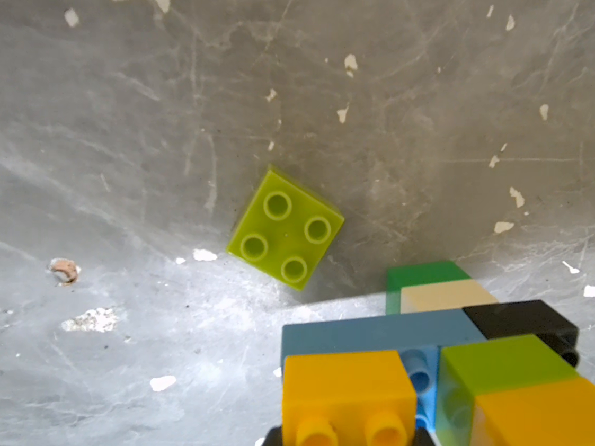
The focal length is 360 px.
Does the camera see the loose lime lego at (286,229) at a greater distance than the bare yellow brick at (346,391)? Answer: Yep.
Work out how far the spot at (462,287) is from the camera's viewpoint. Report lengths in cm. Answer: About 13.4 centimetres.
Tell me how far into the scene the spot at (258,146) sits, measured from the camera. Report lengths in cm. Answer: About 14.0 centimetres.
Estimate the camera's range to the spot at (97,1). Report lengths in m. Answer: About 0.126 metres.
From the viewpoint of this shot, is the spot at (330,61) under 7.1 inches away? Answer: Yep.
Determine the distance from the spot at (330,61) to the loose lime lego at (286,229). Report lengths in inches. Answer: About 2.3 inches.
